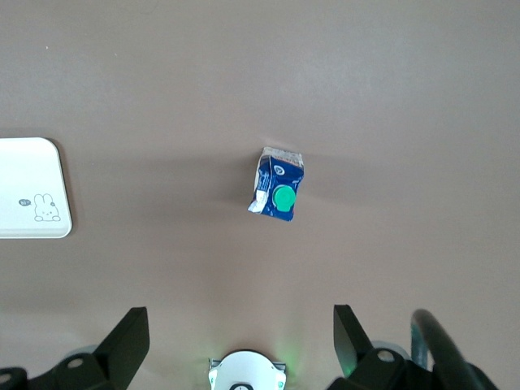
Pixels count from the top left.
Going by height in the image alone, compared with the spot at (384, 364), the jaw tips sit higher.
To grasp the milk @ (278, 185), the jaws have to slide right.
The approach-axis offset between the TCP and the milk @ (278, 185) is 11 in.
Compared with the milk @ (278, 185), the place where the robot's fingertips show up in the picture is lower.
